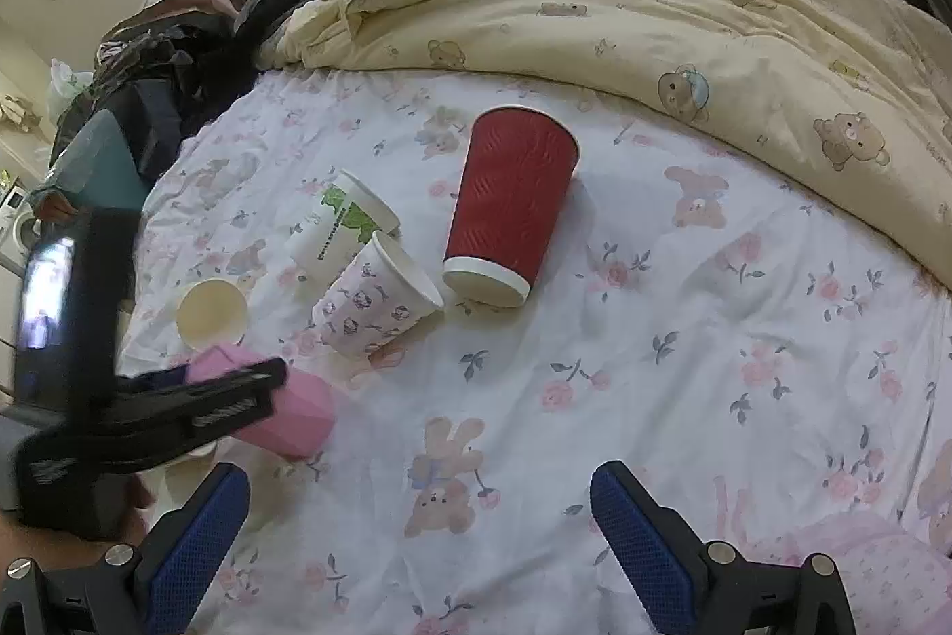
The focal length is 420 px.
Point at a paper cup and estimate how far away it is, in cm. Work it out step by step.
Position in the image: (381, 296)
Edge pixels: (343, 273), (399, 334)
Apparent size = √((399 - 343)² + (334 - 273)²) = 83 px
True size ≈ 5.5 cm
Depth = focal length · true size / apparent size = 420 · 5.5 / 83 = 27.8 cm
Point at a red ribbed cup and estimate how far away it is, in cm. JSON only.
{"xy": [521, 161], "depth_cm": 25.3}
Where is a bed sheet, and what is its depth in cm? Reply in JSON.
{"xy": [712, 329], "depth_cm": 21.0}
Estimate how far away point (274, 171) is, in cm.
48.3
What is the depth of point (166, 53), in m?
0.676
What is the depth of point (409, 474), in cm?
25.6
